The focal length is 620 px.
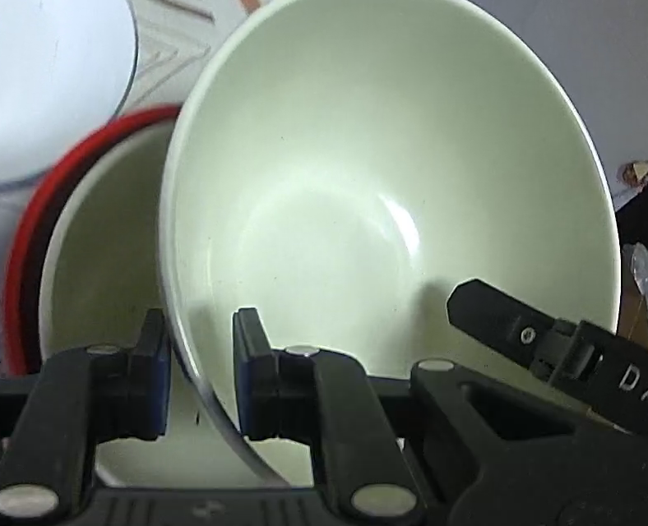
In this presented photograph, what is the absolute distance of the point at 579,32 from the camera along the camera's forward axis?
816 mm

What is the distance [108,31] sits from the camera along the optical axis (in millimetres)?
268

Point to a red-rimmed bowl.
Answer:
(80,255)

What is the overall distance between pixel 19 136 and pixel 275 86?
0.14 meters

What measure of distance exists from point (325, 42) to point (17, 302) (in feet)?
0.38

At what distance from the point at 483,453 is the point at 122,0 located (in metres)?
0.27

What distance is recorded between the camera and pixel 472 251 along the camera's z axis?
21.7cm

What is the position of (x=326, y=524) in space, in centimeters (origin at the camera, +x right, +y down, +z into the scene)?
(0.1, 2.8, 6.1)

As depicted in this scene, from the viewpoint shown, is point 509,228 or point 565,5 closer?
point 509,228

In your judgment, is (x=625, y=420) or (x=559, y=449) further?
(x=625, y=420)

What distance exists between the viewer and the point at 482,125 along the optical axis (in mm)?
197

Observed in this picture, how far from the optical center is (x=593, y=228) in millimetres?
192

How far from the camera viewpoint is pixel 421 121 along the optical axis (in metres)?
0.20

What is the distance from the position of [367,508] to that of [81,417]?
1.58 inches

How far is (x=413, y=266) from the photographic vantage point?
222 millimetres

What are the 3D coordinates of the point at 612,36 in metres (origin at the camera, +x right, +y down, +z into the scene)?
(0.436, -0.307, 0.784)

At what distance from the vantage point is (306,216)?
0.20 meters

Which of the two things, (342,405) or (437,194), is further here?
(437,194)
